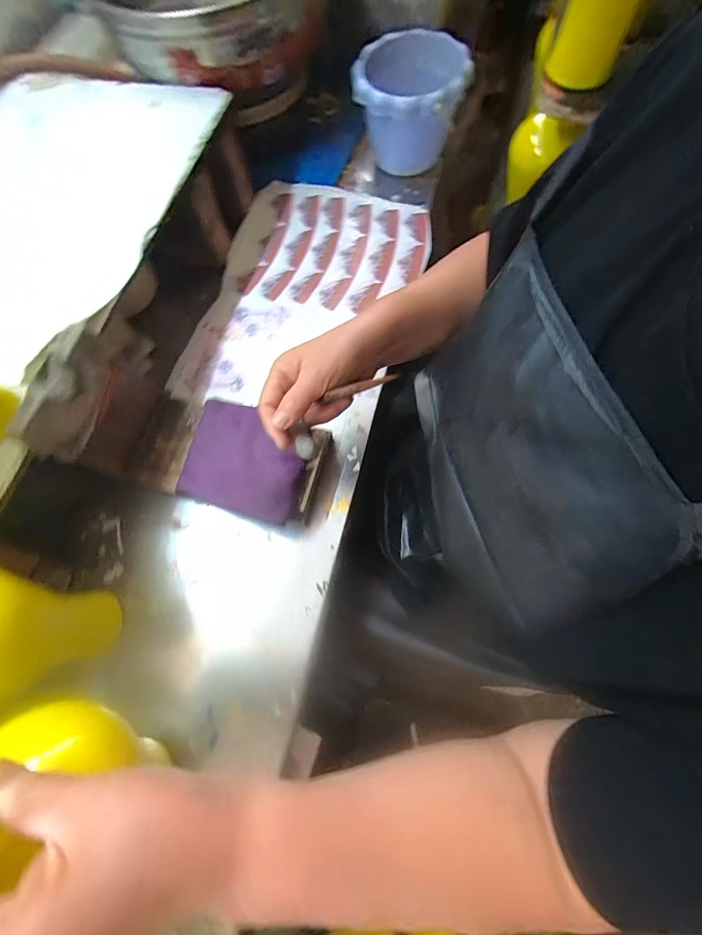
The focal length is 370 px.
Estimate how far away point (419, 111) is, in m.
0.51
